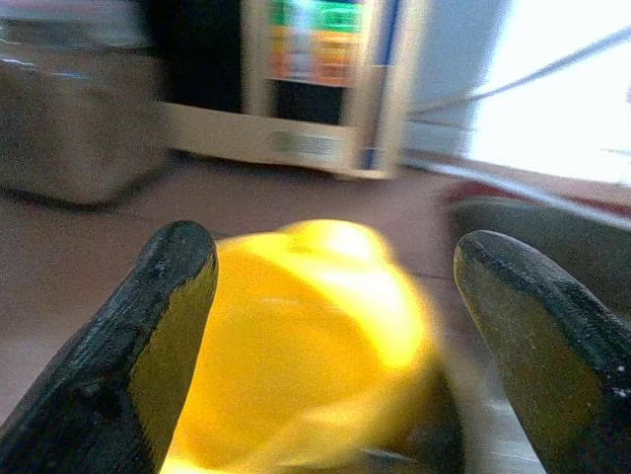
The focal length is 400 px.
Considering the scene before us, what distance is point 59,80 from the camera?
25.0cm

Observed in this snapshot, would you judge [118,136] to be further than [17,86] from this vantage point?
Yes

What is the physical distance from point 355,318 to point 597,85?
433 mm

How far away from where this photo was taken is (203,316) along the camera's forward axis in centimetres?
8.9

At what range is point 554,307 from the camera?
6.8 cm

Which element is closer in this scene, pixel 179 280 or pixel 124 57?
pixel 179 280

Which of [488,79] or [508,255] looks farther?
[488,79]

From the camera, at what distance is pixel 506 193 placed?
1.398 ft

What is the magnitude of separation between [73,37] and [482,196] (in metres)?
0.384

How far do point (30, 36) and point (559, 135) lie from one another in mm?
513

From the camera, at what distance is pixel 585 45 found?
0.414 m

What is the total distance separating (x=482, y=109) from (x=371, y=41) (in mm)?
221

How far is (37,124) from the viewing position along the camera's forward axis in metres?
0.264

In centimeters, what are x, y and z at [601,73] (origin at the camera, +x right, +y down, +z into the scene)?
(30.7, -17.6, 42.4)

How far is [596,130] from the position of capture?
453 millimetres

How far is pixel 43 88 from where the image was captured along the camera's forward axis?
0.822ft

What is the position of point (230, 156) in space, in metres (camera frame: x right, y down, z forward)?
(-0.081, -0.073, 0.365)
